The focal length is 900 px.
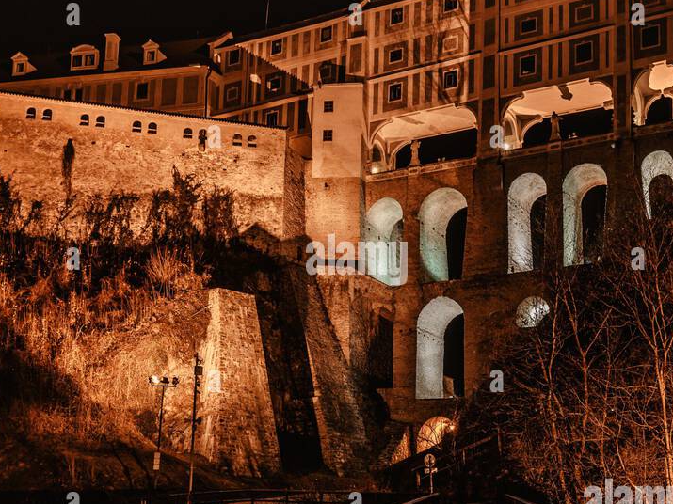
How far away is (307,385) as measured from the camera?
3715 centimetres

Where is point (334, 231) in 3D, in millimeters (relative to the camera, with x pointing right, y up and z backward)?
(-86, 978, -44238)

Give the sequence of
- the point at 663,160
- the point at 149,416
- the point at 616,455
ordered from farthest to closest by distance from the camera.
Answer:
the point at 663,160 > the point at 149,416 > the point at 616,455

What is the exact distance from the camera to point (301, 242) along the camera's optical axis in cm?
4337

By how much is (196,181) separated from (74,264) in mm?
7551

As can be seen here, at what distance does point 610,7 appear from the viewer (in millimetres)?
40401

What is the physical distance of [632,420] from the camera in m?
18.3

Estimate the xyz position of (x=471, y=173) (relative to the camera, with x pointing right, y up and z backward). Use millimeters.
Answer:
(6479, 3762, -43249)

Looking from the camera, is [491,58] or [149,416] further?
[491,58]

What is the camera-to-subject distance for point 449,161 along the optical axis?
43747mm

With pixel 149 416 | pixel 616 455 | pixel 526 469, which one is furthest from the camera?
pixel 149 416

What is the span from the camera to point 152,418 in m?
31.8

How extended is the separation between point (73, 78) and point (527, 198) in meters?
26.5

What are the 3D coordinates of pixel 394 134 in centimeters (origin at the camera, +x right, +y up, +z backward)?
(309, 616, -4766)

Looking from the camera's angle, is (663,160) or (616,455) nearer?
(616,455)

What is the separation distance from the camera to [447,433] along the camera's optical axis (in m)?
35.0

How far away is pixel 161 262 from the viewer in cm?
3711

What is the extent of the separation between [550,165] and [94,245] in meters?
20.7

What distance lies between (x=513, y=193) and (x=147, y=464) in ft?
73.7

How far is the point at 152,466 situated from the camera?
28244mm

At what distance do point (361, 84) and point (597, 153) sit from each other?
484 inches

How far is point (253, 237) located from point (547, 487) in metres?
22.3
